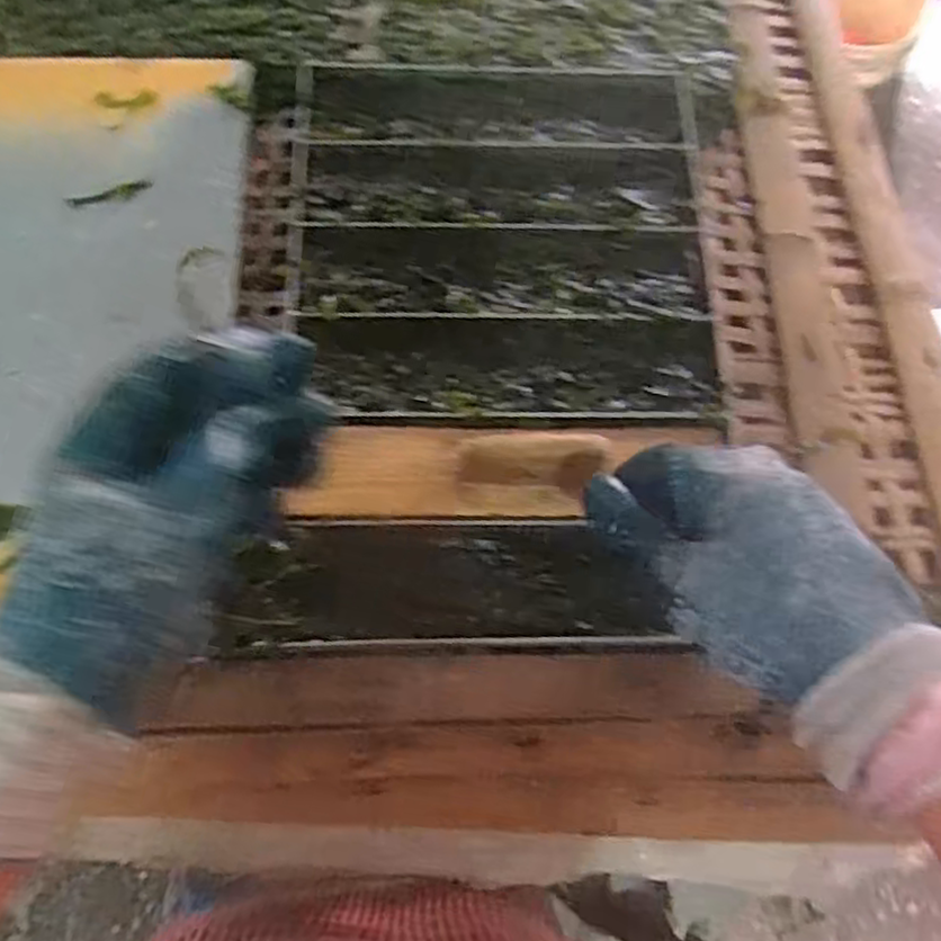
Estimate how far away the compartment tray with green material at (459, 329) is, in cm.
45.7
